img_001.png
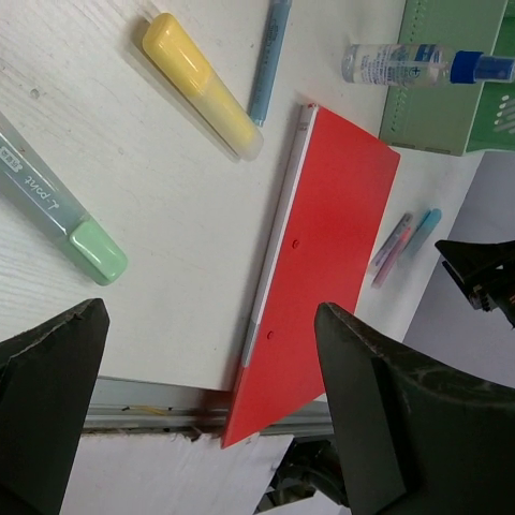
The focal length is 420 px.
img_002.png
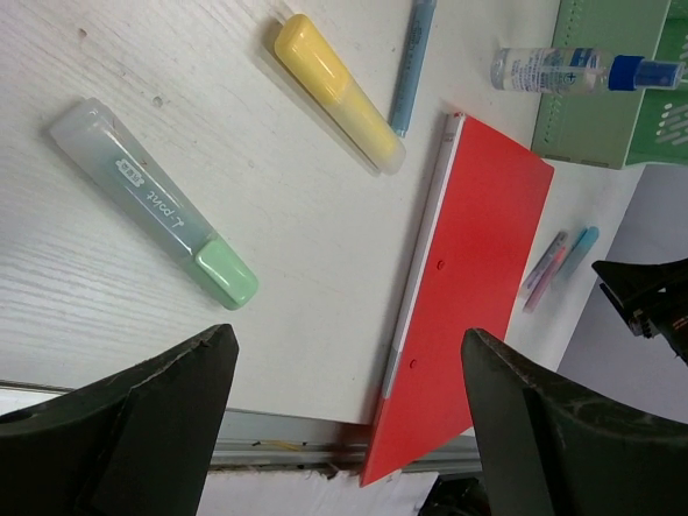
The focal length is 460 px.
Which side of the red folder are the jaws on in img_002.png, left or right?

left

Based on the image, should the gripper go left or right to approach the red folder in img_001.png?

right

